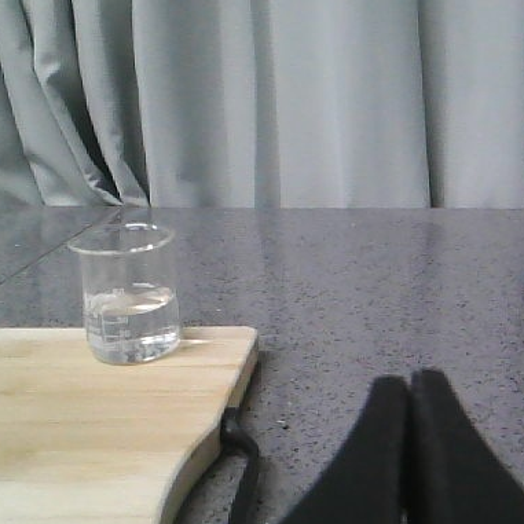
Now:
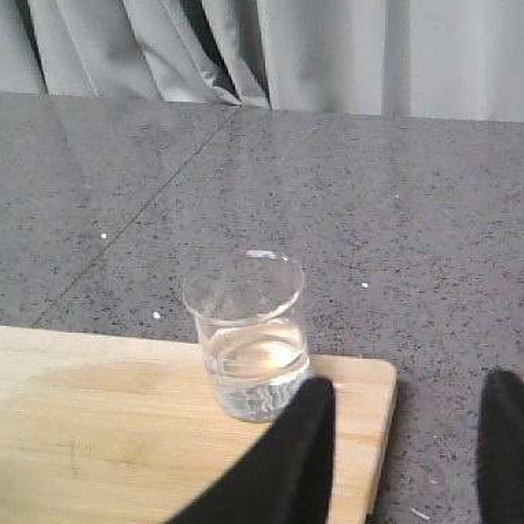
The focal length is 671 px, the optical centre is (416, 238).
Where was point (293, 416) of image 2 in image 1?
on the gripper
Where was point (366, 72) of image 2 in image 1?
[240, 172]
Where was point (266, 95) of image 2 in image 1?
[146, 195]
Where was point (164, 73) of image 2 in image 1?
[48, 180]
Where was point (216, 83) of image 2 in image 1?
[99, 185]
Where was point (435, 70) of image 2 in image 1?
[300, 169]
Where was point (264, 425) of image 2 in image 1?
[136, 366]
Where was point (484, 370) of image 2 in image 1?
[337, 340]
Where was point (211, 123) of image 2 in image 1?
[91, 216]
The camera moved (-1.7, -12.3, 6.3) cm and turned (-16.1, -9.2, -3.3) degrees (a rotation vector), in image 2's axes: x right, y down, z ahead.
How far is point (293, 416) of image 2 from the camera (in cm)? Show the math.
Match in image 1: it moves with the camera, so can't triangulate
Depth by eye: about 9.6 cm
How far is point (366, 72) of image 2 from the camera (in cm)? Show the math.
Match in image 1: (240, 172)
Lens distortion: small
Without the rotation = (240, 172) rotated by (16.1, 9.2, 3.3) degrees = (353, -32)
Shift in y = -32 - 72 = -104 px
Pixels from centre = -32 - 238 = -270 px
Depth = (focal length * move down - pixels from centre * move ahead) / shift = (671 * (-12.3) - (-270) * 6.3) / (-104) = (-8253.3 - (-1701)) / (-104) = -6552.3 / (-104) = 63.0 cm
